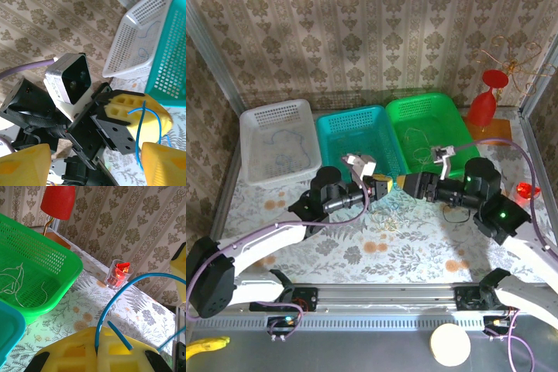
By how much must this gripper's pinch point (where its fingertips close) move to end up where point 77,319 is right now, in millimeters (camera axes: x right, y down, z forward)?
(-43, 72, 306)

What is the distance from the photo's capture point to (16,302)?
35.8 centimetres

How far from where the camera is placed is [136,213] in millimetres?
603

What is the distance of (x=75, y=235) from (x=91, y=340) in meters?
0.759

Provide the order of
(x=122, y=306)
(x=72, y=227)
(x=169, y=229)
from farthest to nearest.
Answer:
(x=72, y=227) > (x=169, y=229) > (x=122, y=306)

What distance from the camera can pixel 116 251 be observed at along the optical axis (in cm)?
70.5

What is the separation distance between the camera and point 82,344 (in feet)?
0.233

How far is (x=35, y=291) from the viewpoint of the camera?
405 mm

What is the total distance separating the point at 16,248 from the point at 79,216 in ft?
1.223

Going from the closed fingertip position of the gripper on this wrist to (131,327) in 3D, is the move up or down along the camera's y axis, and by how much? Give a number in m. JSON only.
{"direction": "down", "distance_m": 0.112}

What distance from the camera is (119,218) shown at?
64.3 cm

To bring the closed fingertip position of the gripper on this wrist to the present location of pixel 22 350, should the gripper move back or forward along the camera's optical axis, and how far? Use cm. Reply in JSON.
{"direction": "forward", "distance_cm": 19.8}

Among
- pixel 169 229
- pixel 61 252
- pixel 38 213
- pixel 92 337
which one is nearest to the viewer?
pixel 92 337

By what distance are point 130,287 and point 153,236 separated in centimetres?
22.6

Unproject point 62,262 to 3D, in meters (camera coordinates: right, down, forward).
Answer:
(-0.093, -0.049, 0.461)

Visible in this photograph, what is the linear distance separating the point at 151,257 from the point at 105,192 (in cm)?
33.8

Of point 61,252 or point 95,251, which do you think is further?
point 95,251

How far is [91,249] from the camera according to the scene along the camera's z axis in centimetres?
76.5

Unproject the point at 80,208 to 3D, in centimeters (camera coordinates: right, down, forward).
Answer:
(-6.0, -33.3, 71.4)

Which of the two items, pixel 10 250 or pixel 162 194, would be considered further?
pixel 162 194

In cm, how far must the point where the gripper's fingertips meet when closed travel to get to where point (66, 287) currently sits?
24.3

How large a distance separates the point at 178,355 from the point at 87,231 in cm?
61.2

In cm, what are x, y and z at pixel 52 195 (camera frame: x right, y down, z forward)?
(-10.4, -21.0, 38.1)

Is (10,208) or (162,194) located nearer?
(162,194)

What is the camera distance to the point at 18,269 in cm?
44.3

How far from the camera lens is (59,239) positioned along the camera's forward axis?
66.3cm

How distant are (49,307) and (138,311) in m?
0.356
